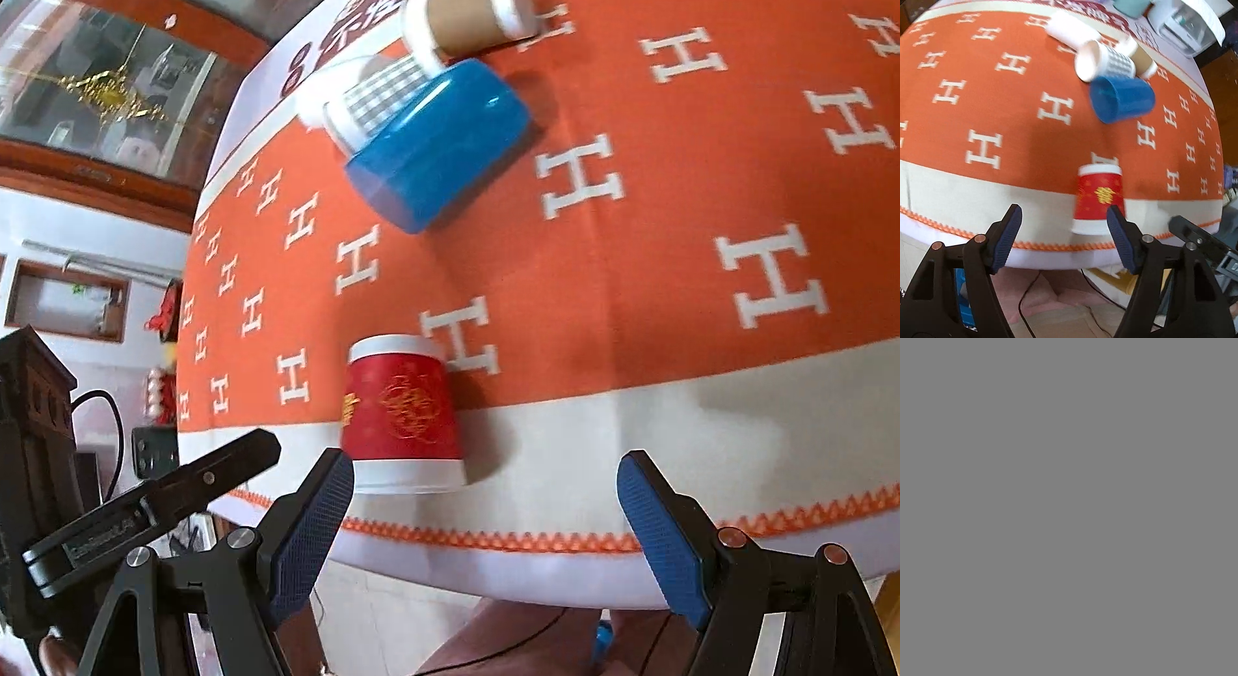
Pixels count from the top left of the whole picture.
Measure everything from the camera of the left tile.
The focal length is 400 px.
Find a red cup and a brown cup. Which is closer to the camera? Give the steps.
Red cup: pixel (403, 417), depth ≈ 19.0 cm
Brown cup: pixel (468, 17), depth ≈ 21.2 cm
Comparison: 19.0 < 21.2
Closer: red cup
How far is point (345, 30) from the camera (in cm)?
40.9
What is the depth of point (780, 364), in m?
0.149
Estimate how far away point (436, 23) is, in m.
0.218
